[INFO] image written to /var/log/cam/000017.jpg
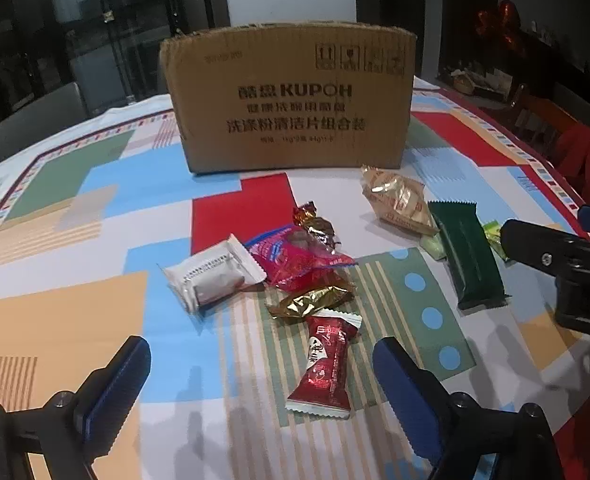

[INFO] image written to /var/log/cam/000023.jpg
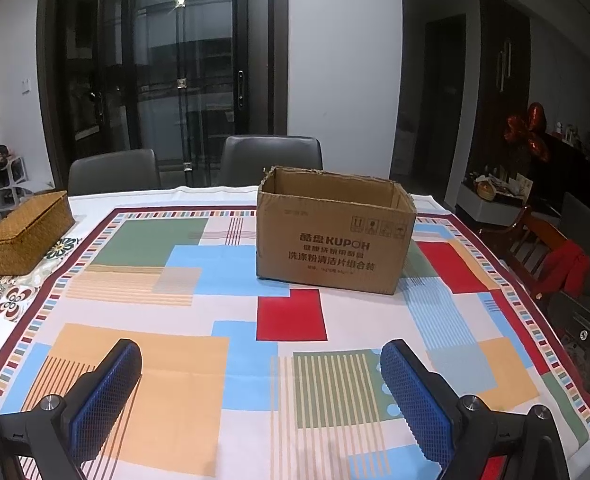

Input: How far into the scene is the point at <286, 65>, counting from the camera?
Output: About 1283 mm.
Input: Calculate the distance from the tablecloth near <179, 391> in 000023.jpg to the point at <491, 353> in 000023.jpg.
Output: About 452 mm.
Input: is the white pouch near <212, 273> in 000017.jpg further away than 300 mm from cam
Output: No.
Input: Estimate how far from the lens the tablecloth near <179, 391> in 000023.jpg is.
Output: About 286 mm.
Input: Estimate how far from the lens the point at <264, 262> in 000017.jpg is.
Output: About 194 mm.
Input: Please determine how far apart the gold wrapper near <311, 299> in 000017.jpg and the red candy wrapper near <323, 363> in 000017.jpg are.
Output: About 42 mm.
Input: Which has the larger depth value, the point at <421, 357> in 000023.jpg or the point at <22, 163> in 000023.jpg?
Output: The point at <22, 163> in 000023.jpg.
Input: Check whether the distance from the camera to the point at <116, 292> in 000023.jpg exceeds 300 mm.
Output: Yes.
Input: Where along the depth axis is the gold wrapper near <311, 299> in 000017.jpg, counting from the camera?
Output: About 176 mm.
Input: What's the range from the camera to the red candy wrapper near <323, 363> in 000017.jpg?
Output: About 146 mm.
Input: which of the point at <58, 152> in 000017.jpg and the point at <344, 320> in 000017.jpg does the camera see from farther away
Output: The point at <58, 152> in 000017.jpg.
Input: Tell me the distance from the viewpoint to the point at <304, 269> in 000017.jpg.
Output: About 177 mm.
